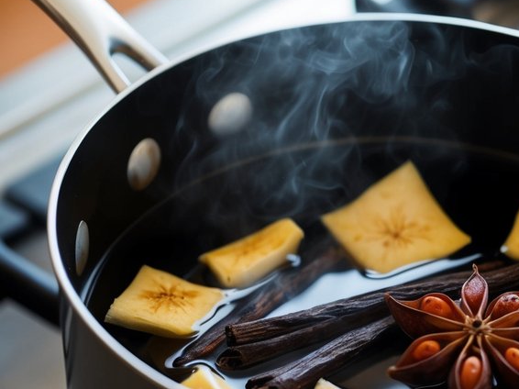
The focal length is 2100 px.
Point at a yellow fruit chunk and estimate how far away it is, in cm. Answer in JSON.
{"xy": [394, 224], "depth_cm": 56.7}
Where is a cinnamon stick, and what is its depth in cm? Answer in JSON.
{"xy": [403, 291], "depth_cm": 54.6}
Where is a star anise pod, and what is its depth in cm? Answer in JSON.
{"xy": [477, 342], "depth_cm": 50.7}
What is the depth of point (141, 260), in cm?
55.8
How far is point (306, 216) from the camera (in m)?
0.583
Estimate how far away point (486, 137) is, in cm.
58.6
